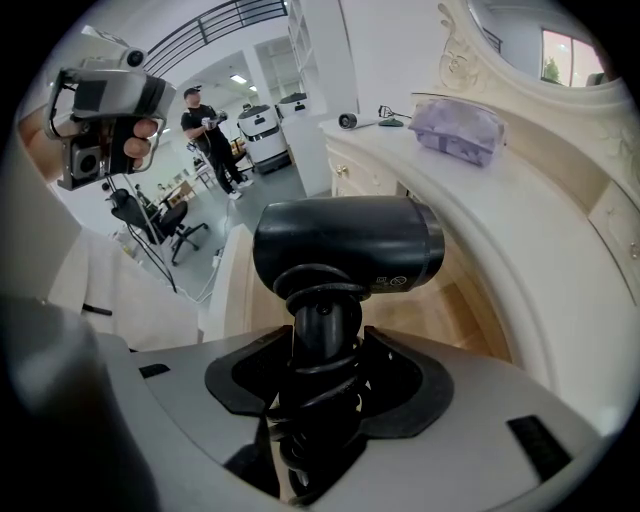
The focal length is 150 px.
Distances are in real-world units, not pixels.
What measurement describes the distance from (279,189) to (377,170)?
6.138 ft

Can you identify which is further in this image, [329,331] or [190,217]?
[190,217]

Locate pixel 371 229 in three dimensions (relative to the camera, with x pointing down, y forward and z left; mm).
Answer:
(-15, 89, -28)

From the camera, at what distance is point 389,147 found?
0.173m

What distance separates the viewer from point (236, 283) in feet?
0.456

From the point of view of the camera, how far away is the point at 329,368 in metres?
0.083

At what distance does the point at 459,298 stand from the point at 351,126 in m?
0.359

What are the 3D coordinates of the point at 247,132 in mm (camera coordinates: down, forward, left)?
(-1944, 1862, 1233)

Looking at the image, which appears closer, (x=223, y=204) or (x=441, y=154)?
(x=441, y=154)

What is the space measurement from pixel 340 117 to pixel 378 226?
30.7 cm

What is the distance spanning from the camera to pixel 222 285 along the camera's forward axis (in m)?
0.129

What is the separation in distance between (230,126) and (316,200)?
369.4 cm

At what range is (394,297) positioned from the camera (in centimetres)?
19.2

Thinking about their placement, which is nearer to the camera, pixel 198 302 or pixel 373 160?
pixel 373 160

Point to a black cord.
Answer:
[322, 290]

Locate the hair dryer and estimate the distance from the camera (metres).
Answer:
[345,249], 0.091 metres

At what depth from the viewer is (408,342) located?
0.243 ft

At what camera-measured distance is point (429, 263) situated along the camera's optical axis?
0.089m

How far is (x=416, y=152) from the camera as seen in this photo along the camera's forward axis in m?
0.150
